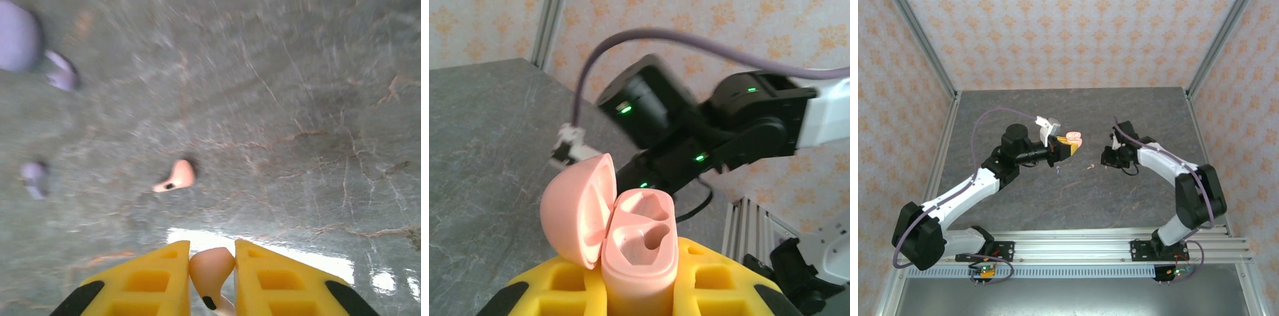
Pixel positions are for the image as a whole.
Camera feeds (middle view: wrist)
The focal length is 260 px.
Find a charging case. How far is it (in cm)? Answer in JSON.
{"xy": [639, 246], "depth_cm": 7.8}
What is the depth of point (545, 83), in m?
0.699
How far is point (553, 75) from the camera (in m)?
0.812
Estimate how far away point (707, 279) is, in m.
0.072
